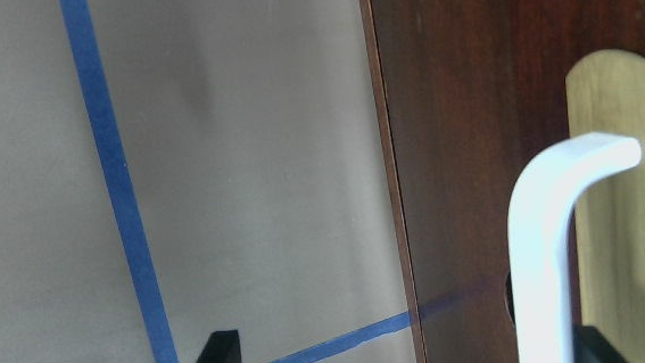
The white handle seen at x=547, y=262 sideways from the fingers: how far?
Answer:
0.033 m to the right
I'm the arm. In my wrist camera, how far is the white handle seen at x=547, y=262 above or below where I'm pointing?
Answer:
0.035 m up
